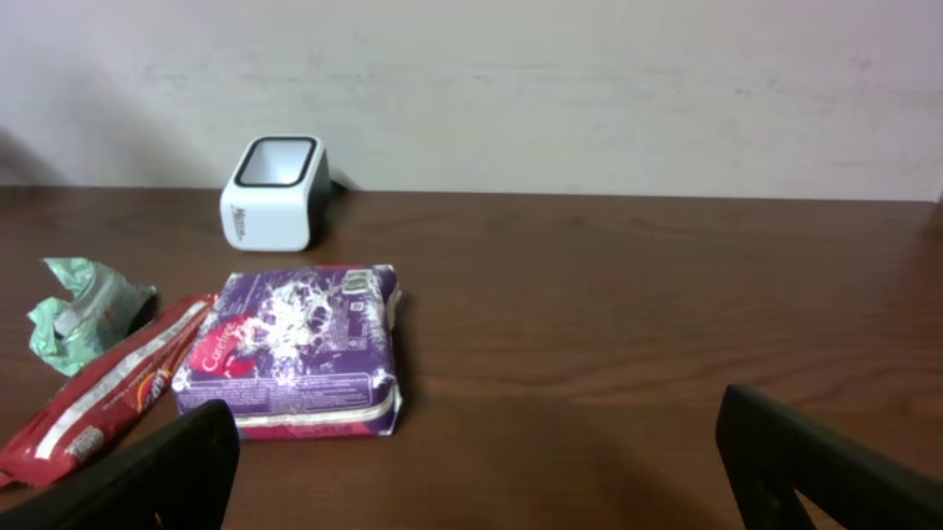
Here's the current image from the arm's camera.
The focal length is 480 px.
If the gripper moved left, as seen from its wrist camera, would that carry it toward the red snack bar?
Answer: yes
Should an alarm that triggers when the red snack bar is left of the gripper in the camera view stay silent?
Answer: no
